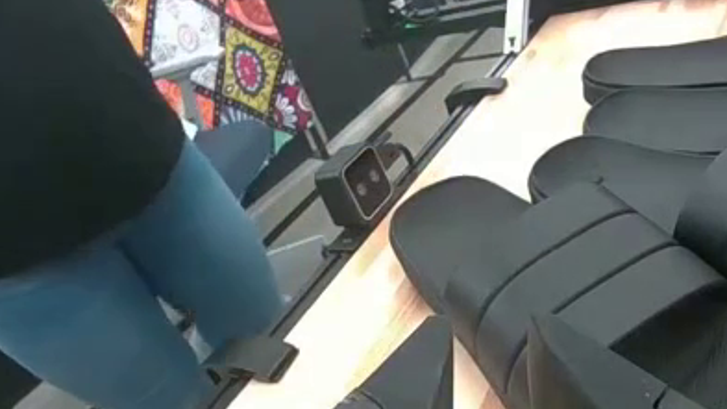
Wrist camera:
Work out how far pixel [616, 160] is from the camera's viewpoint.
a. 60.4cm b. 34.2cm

b.

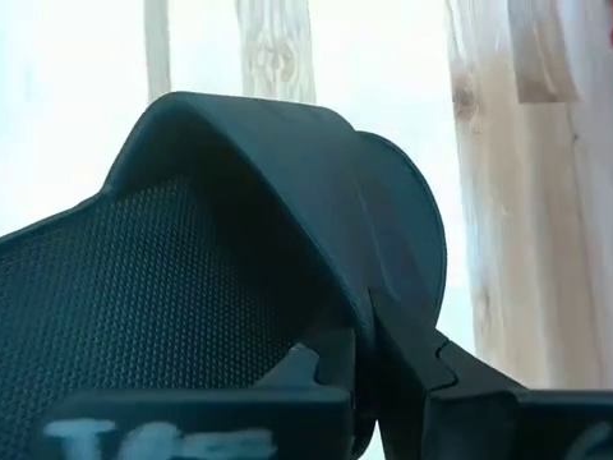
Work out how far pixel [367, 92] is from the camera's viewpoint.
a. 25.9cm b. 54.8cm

a.

